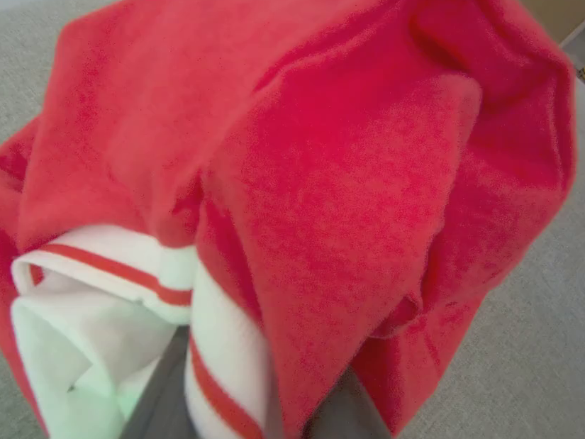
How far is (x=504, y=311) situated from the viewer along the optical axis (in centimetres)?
19.6

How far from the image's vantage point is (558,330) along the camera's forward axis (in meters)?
0.20

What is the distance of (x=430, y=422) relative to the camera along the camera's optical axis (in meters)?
0.15

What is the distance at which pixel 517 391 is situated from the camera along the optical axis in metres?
0.18

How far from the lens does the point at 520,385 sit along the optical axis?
0.18 m

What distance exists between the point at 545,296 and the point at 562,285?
0.02 metres

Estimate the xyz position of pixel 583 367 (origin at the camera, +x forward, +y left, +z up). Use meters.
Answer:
(0.202, -0.164, -0.084)

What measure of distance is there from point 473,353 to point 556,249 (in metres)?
0.11

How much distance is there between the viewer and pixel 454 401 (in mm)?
162

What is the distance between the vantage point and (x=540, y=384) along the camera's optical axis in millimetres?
185

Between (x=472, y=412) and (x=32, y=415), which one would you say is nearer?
(x=32, y=415)

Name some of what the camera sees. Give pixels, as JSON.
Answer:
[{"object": "garment", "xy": [347, 190]}]

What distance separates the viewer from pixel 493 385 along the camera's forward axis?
174 mm

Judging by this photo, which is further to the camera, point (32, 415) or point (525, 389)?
point (525, 389)

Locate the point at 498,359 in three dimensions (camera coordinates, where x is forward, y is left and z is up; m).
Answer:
(0.181, -0.103, -0.071)

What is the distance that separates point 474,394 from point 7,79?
0.954ft

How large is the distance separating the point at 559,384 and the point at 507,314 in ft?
0.15
